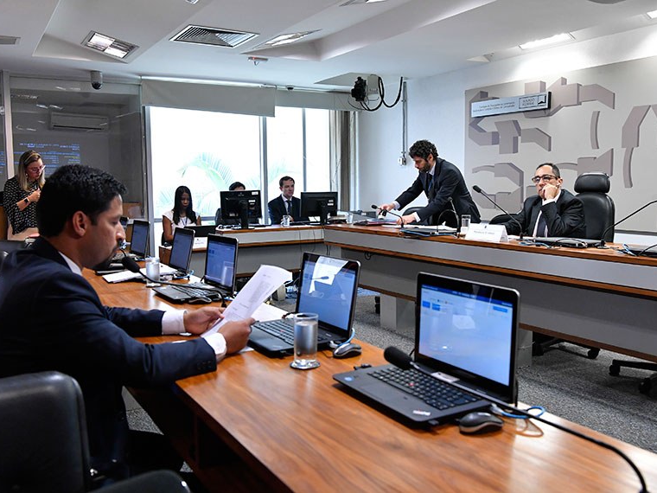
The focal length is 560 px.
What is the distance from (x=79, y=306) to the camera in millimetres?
1427

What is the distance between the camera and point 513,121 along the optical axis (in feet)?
20.6

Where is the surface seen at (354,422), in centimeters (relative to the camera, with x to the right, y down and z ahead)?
(6, 41, 131)

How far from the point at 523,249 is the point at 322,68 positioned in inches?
169

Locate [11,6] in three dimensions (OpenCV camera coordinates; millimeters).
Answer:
(-2314, -1752, 4143)

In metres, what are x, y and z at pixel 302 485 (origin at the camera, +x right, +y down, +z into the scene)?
(-0.05, 0.44, 1.03)

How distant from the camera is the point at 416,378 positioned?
148cm

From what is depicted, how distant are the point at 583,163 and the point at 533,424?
4921mm

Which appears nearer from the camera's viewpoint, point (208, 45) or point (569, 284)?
point (569, 284)

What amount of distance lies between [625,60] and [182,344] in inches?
202

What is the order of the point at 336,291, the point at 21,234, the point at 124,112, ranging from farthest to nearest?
the point at 124,112 > the point at 21,234 > the point at 336,291

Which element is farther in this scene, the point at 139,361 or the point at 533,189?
the point at 533,189

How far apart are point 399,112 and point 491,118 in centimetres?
186

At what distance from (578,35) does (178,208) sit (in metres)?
4.37

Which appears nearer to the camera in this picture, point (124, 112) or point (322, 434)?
point (322, 434)

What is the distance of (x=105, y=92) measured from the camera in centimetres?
740

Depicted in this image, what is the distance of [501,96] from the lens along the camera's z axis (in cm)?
639

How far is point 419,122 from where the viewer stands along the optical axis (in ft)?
25.4

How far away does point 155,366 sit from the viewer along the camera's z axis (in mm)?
1523

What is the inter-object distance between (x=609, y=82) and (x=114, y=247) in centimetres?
515

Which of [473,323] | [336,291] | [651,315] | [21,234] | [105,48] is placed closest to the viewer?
[473,323]

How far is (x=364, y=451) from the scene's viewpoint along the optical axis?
1160mm

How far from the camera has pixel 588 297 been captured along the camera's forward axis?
3246mm
